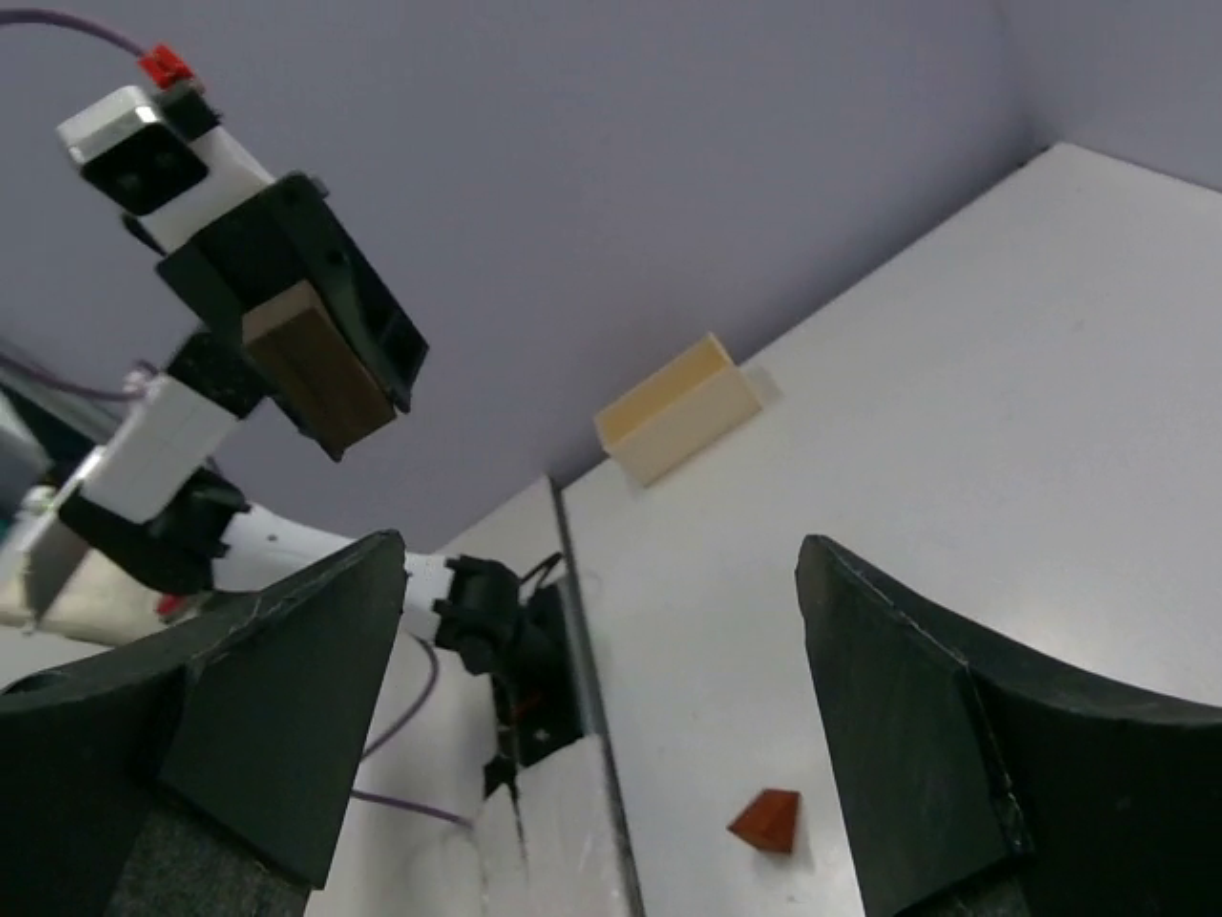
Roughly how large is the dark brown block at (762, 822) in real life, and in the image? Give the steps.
True size ≈ 3.9 cm
Edge pixels: (759, 848), (767, 790)
Size in the image = √((767 - 759)² + (848 - 790)²) = 59 px
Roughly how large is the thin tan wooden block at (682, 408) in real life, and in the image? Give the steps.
True size ≈ 16.4 cm
Edge pixels: (613, 456), (739, 369)
Size in the image = √((739 - 613)² + (456 - 369)²) = 153 px
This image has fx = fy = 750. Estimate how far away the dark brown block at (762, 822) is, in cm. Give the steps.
Distance from the camera = focal length · true size / size in the image = 750 · 3.9 / 59 = 49.6 cm
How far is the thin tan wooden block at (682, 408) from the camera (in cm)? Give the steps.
Distance from the camera = focal length · true size / size in the image = 750 · 16.4 / 153 = 80.4 cm
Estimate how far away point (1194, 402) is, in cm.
54.4
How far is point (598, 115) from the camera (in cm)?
76.6
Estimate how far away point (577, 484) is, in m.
0.95
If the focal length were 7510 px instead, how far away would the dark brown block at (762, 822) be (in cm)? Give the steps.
Distance from the camera = focal length · true size / size in the image = 7510 · 3.9 / 59 = 496.4 cm
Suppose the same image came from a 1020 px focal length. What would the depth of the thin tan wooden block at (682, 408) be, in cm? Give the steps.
Distance from the camera = focal length · true size / size in the image = 1020 · 16.4 / 153 = 109.3 cm
